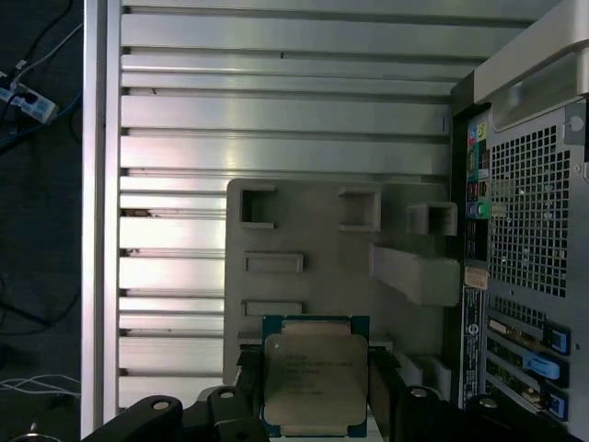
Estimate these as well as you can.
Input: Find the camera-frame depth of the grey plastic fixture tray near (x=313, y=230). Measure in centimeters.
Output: 35.4 centimeters.
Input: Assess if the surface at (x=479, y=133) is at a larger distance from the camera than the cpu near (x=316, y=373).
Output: Yes.
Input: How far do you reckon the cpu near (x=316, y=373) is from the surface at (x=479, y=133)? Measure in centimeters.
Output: 28.0 centimeters.
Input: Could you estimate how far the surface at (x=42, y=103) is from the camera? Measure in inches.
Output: 44.4 inches.
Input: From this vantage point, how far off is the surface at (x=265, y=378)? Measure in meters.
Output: 0.143 meters.
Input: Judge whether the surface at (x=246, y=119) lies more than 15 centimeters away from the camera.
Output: Yes.
